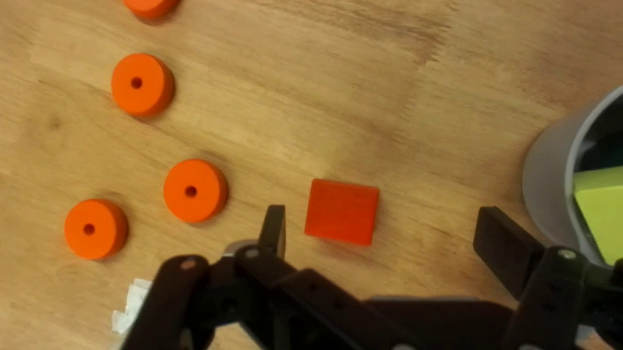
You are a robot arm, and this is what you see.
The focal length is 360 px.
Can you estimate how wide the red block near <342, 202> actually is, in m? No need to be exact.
~0.03 m

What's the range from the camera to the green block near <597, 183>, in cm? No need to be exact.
~13 cm

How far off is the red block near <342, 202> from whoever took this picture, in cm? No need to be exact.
~17 cm

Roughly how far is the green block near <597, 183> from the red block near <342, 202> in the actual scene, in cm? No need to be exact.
~10 cm

